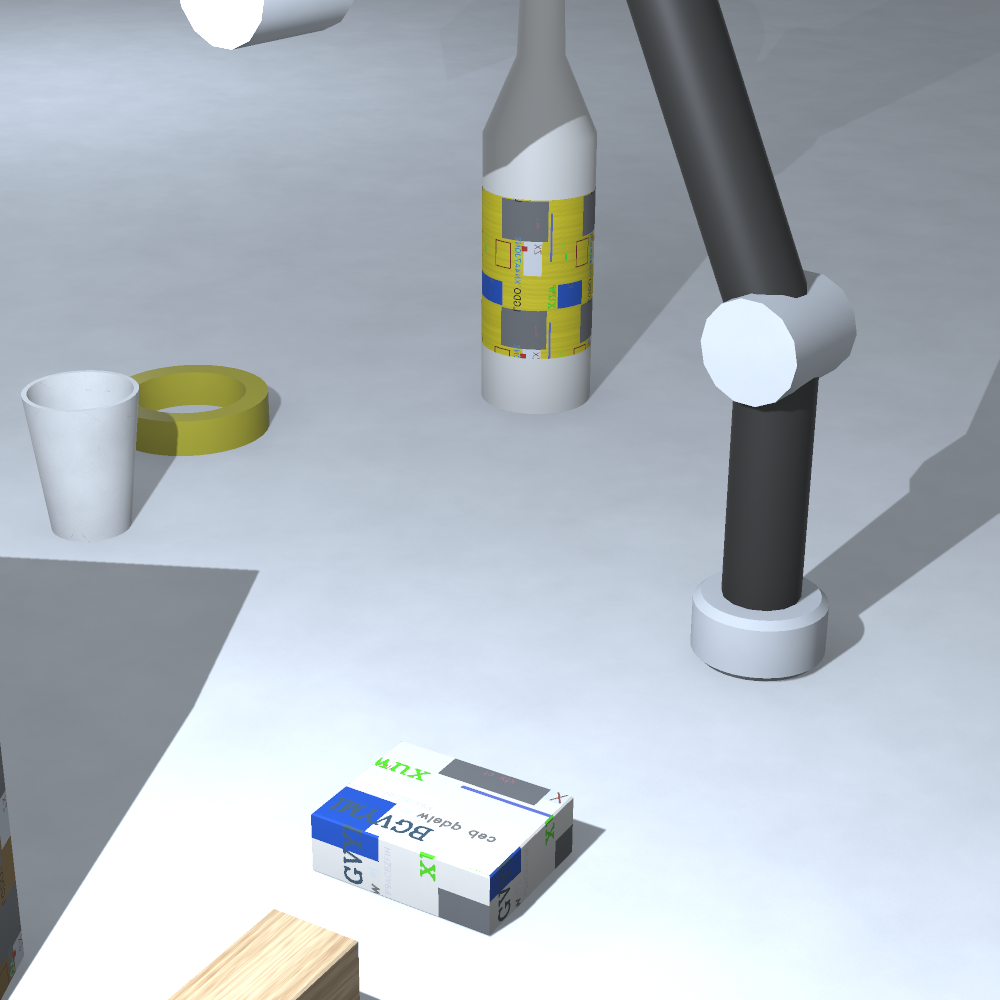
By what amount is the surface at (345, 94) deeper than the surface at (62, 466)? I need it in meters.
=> 1.111 metres farther.
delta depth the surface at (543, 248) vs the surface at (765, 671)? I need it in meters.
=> 0.294 metres farther.
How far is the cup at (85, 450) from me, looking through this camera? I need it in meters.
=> Looks like 1.116 metres.
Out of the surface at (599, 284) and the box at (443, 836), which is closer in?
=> Closer: the box at (443, 836)
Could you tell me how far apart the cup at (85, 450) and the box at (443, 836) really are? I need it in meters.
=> I'd say 0.403 metres.
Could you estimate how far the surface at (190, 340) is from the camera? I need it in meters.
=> 1.468 metres, roughly.
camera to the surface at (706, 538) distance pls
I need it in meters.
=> Roughly 1.158 metres.
